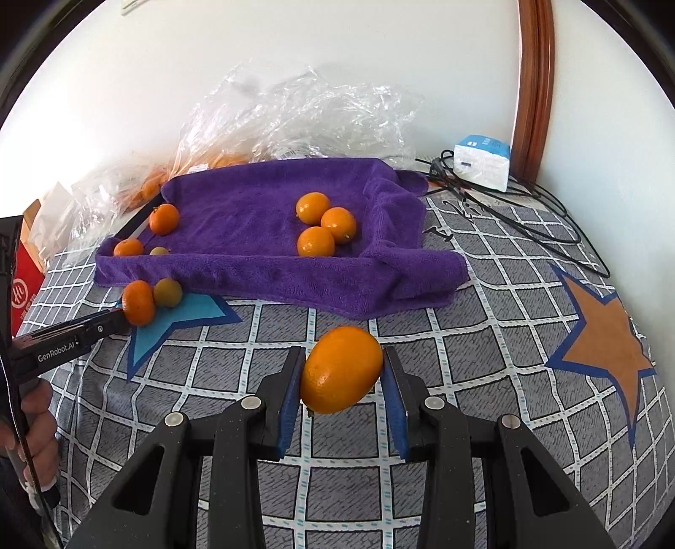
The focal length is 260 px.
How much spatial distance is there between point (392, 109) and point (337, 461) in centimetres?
42.4

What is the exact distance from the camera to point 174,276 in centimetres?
19.4

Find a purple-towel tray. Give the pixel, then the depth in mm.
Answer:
[262, 270], 179 mm

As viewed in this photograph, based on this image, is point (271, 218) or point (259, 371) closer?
point (259, 371)

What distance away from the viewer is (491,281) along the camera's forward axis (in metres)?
0.193

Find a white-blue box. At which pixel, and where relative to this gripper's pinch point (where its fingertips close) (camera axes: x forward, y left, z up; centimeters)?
(483,162), offset (18.0, -20.5, 21.9)

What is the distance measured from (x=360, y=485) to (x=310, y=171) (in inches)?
13.21

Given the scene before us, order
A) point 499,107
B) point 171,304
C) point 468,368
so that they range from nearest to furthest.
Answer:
point 468,368, point 171,304, point 499,107

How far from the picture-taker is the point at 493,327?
0.504 ft

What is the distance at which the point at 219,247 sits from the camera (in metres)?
0.242

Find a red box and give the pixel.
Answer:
[21,291]

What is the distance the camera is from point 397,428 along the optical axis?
0.076 metres

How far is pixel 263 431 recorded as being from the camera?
0.216 feet

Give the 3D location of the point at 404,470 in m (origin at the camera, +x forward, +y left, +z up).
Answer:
(0.108, -0.032, -0.095)

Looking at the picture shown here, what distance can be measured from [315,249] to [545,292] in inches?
8.13

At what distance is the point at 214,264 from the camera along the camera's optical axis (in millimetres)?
180

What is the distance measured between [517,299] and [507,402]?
9.6 cm

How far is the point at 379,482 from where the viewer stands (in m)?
0.105

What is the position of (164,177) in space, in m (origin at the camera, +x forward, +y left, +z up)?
(0.390, 0.350, 0.217)

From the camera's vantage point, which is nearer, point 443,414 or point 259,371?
point 443,414
